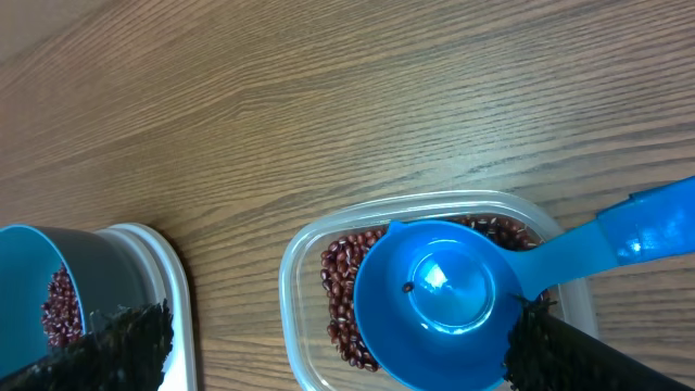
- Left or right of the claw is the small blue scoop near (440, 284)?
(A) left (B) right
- B
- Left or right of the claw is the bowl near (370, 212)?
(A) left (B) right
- B
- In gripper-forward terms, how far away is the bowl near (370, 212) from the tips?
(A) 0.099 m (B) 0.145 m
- A
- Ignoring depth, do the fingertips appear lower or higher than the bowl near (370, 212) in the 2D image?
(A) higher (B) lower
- B
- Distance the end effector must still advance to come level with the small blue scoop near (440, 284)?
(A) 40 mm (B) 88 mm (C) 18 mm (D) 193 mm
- B
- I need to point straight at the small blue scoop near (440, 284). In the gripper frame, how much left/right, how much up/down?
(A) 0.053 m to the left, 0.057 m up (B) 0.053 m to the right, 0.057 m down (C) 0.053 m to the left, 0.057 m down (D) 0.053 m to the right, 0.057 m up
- B
